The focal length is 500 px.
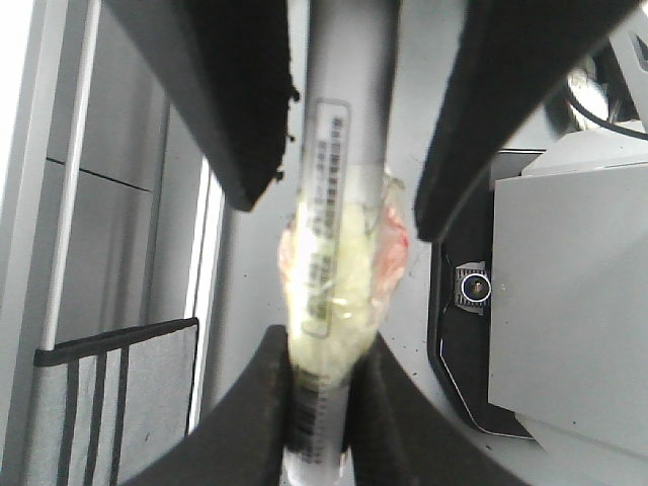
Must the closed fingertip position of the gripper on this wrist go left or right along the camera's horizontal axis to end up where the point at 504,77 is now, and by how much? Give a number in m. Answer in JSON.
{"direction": "right", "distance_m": 0.021}

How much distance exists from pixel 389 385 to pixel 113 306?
0.88 meters

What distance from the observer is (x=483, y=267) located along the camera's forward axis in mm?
862

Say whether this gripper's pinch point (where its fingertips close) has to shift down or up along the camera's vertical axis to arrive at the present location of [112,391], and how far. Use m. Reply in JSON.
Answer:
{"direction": "down", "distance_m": 0.118}

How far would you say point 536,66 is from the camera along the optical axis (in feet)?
0.18

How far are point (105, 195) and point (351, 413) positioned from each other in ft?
2.66

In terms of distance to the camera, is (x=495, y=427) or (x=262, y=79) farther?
(x=495, y=427)

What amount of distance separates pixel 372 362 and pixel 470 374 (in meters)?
0.85

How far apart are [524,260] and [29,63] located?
658 millimetres

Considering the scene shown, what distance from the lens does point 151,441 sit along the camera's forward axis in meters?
0.53

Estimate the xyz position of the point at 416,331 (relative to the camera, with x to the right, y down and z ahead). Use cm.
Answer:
(18.7, 22.1, 101.4)

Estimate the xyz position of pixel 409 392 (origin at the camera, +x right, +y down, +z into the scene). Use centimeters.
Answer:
(1.5, 3.0, 8.8)

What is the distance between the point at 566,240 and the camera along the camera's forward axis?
63.4 centimetres

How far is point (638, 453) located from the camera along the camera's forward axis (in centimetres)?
49.9

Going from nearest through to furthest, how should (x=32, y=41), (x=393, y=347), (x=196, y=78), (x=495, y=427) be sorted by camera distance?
(x=196, y=78)
(x=32, y=41)
(x=495, y=427)
(x=393, y=347)

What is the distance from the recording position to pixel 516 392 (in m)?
0.74

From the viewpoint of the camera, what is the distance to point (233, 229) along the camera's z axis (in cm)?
107.8

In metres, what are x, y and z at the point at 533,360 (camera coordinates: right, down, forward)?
(0.289, 0.191, 0.697)

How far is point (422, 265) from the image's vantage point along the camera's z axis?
1022mm

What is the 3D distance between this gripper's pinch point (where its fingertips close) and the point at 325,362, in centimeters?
2.1

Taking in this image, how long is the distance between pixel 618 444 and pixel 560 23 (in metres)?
0.61

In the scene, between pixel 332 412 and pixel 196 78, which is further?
pixel 332 412

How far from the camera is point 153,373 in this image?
524 mm

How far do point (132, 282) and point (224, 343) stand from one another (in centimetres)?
23.8

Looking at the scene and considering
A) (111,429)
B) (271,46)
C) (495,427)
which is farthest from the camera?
(495,427)

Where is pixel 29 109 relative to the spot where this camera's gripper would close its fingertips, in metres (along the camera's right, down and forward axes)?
(-0.175, -0.100, 0.183)
